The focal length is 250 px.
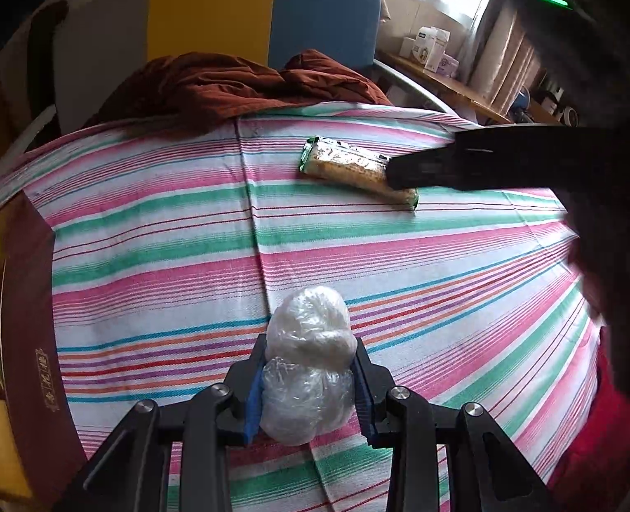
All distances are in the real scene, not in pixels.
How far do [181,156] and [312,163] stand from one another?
0.120 m

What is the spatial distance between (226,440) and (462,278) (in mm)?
194

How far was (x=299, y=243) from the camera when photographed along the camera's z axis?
0.163m

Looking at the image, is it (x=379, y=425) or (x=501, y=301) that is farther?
(x=501, y=301)

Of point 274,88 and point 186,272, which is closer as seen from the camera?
point 186,272

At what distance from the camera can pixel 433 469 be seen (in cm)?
4.0

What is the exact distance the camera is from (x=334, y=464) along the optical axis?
9.0cm

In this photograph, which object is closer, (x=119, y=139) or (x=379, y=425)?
(x=379, y=425)

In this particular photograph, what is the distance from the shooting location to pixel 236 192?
178 millimetres

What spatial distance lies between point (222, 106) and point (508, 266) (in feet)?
1.058

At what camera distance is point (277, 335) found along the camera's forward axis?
97mm

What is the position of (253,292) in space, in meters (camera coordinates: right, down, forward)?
(-0.034, 0.020, 0.136)

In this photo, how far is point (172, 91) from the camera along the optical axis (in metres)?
0.197

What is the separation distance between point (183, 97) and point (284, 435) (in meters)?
0.289

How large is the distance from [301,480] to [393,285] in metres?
0.128

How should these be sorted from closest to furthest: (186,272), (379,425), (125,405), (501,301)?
(379,425)
(125,405)
(186,272)
(501,301)

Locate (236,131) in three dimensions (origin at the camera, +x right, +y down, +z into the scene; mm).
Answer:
(-79, -129, 230)

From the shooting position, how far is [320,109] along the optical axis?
0.276 m

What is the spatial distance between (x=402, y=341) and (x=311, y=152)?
162 millimetres

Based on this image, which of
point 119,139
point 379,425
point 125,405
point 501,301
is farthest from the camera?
point 119,139

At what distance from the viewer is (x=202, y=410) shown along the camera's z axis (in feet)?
0.199

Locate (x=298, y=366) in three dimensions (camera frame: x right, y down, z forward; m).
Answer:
(-0.006, 0.042, 0.091)

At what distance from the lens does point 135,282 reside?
0.124 m
